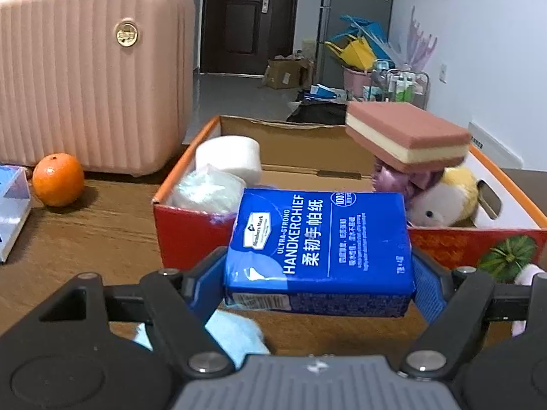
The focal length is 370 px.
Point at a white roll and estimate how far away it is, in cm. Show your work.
Position in the image: (228, 152)
Edge pixels: (198, 145), (261, 165)
Size in pixels = sqrt((261 - 198)^2 + (165 - 145)^2) = 66 px
Physical size: about 5.8 cm
Depth = focal length * physical size / size in pixels = 370 * 5.8 / 66 = 32.5 cm
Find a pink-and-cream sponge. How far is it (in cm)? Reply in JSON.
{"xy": [408, 137], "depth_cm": 27.1}
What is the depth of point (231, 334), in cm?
19.8
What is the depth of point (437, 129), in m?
0.288
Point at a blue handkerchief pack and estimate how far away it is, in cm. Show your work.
Position in the image: (318, 244)
Edge pixels: (228, 249), (411, 256)
Size in pixels = sqrt((411 - 228)^2 + (256 - 249)^2) = 183 px
Physical size: about 7.0 cm
Depth = focal length * physical size / size in pixels = 370 * 7.0 / 183 = 14.2 cm
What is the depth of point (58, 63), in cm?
33.9
